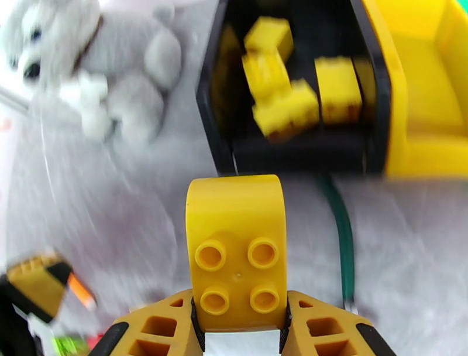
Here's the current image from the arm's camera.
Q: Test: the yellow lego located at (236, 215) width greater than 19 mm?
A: Yes
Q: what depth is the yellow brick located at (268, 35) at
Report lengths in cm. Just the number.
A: 19.6
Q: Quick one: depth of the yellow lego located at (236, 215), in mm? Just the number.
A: 77
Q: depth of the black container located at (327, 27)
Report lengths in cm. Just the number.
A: 20.4
